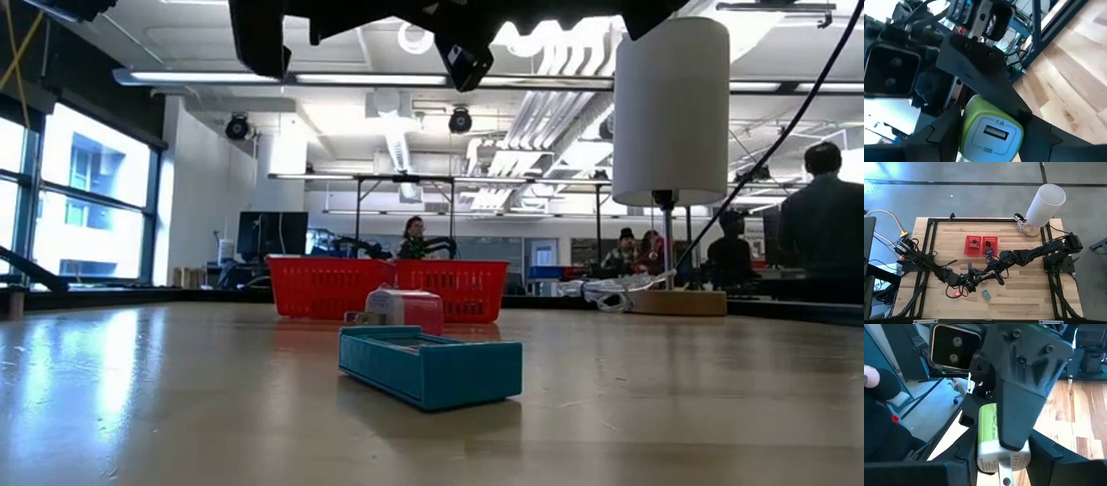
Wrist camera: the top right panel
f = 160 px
1. What is the current distance between the fingertips and the green-and-white USB charger at pixel [991, 137]?
Looks like 3.4 centimetres.
